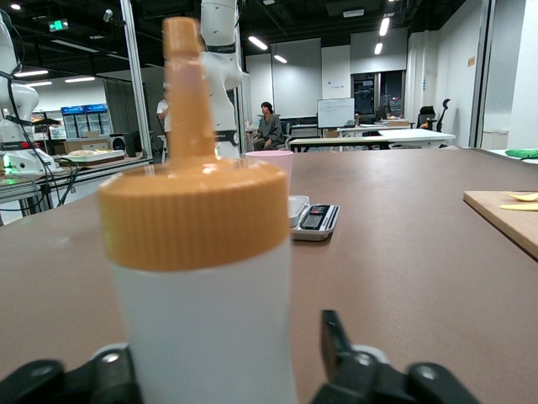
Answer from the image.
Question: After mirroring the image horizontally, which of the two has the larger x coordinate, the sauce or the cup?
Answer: The sauce

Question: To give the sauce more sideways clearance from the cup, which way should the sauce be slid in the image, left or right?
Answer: Left

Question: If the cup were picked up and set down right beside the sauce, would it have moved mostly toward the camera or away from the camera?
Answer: Toward the camera

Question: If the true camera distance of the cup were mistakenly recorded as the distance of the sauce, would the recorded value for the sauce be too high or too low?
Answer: Too high

